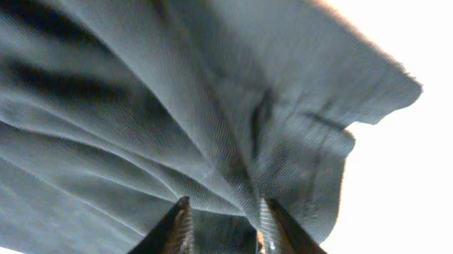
How far are you from the black cloth at (180,86)? Measure from the fingertips. Measure in centimetres.
5.5 cm
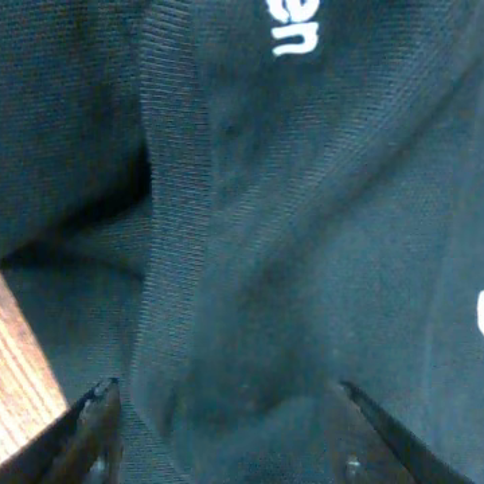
How far are you from the black cloth at (206,242)? Measure from the fingertips. Measure in centimetres.
3.5 cm
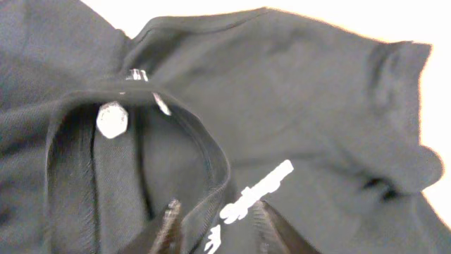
How far are you from the black cloth at (282,88)? Measure from the fingertips. Measure in centimetres.
12.9 cm
